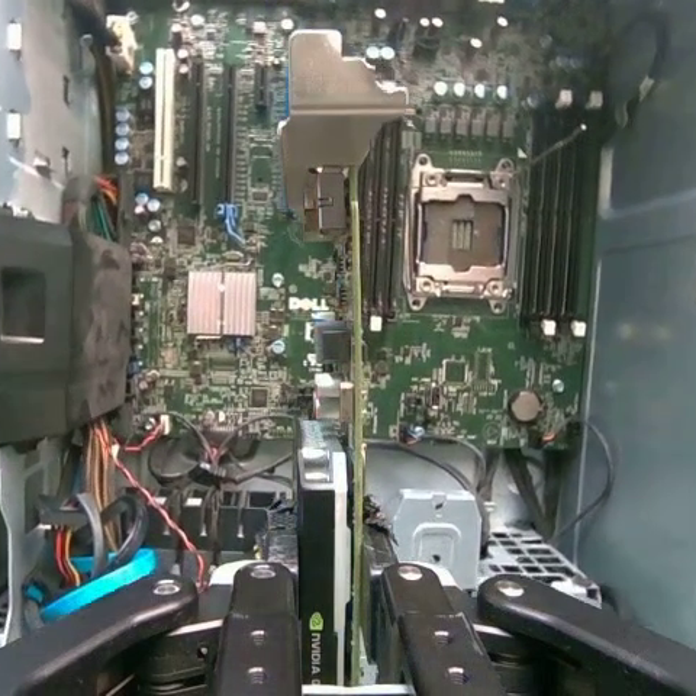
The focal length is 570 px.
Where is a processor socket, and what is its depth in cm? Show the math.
Location: (460, 245)
Endpoints: (458, 298), (462, 170)
Size in pixels = sqrt((462 - 458)^2 + (298 - 170)^2) = 128 px
Real size ≈ 8.4 cm
Distance = focal length * real size / size in pixels = 570 * 8.4 / 128 = 37.4 cm
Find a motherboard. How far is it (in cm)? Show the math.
Location: (479, 181)
Endpoints: (125, 223), (592, 223)
Size in pixels = 592 - 125 = 467 px
Real size ≈ 31.0 cm
Distance = focal length * real size / size in pixels = 570 * 31.0 / 467 = 37.8 cm
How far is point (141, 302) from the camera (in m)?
0.379
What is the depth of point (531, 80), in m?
0.375
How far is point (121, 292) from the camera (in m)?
0.335
